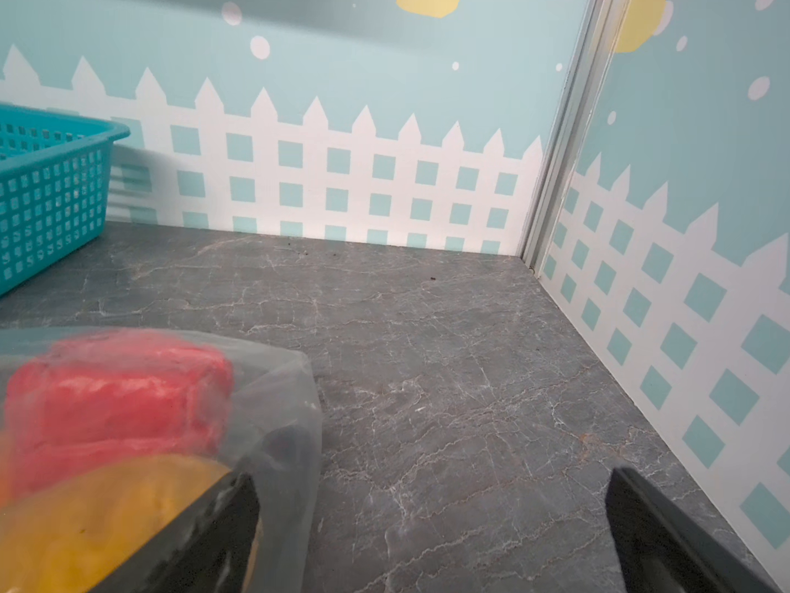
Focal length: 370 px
- For the teal lattice basket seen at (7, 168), what's the left/right correction for the gripper?
[A] 285 mm right
[B] 285 mm left
- B
- Along the gripper's pointing direction, would the teal lattice basket lie beyond a 100 mm advance?
[A] No
[B] Yes
- B
- wrist cam: the teal lattice basket above or below the jaws' center line, how far
[A] 40 mm down
[B] 40 mm up
- B
